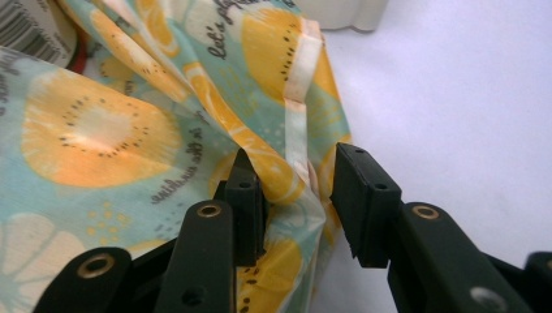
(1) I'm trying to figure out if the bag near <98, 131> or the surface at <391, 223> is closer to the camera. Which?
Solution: the surface at <391, 223>
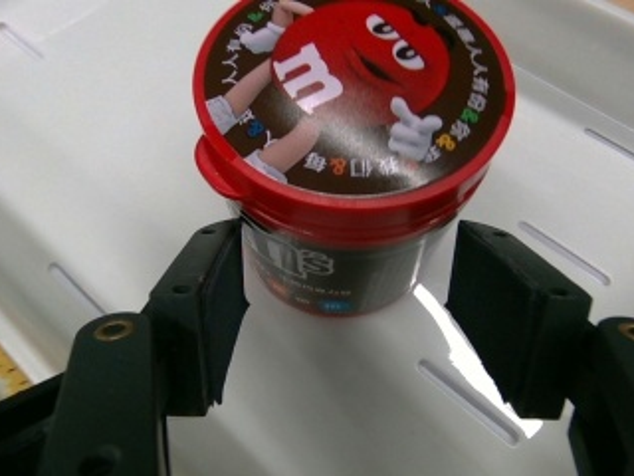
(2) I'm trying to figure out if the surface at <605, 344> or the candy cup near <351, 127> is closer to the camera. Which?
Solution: the surface at <605, 344>
